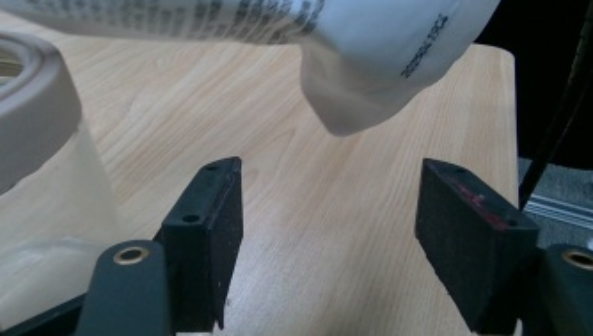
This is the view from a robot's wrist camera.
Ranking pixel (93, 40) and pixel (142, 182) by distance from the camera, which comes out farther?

Pixel (93, 40).

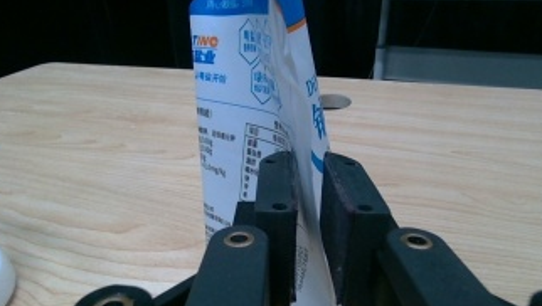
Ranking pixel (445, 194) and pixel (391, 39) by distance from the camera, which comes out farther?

Pixel (391, 39).

